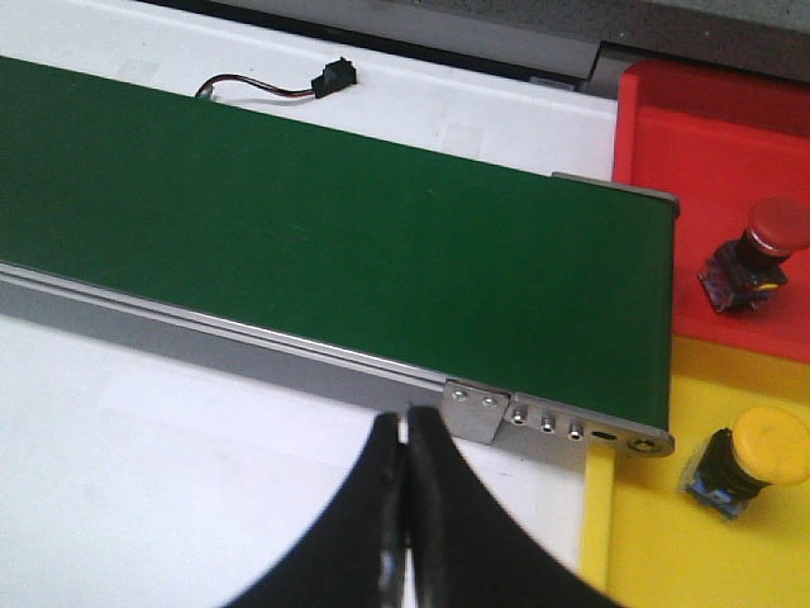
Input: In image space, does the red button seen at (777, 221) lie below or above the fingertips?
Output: above
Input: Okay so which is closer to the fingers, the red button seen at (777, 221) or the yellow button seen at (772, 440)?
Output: yellow button
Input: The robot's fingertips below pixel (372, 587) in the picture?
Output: no
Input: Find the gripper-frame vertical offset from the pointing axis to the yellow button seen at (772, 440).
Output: 9.9 cm down
